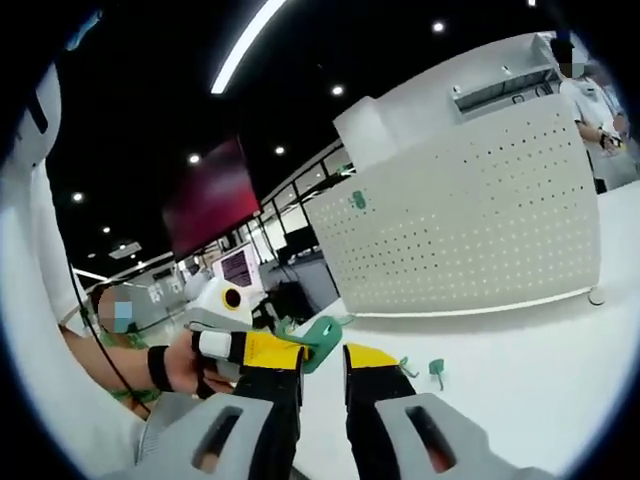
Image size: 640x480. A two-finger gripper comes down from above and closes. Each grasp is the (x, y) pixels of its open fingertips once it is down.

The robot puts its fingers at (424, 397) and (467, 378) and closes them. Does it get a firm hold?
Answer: No

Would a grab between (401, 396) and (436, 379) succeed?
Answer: No

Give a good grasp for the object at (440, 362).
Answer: [[424, 381], [451, 364]]

